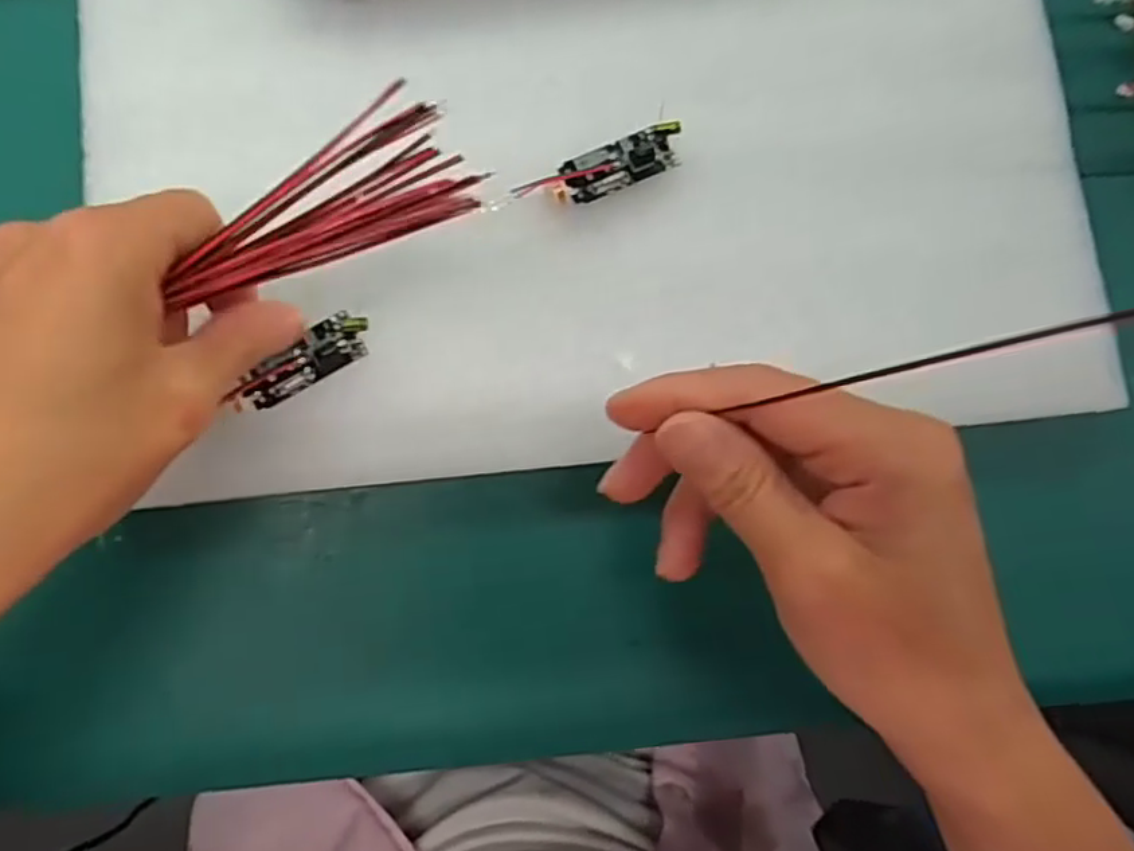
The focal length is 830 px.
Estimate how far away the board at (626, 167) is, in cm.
26.0
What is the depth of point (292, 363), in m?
0.243
